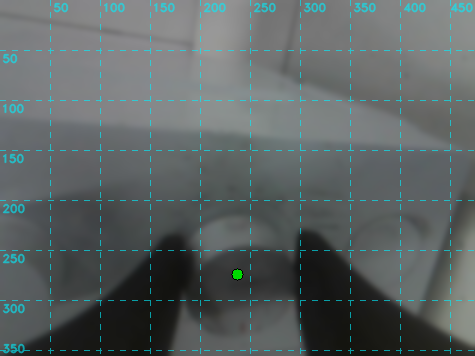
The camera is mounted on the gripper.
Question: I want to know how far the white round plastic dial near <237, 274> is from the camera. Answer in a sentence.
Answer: I'd estimate 11.3 centimeters.

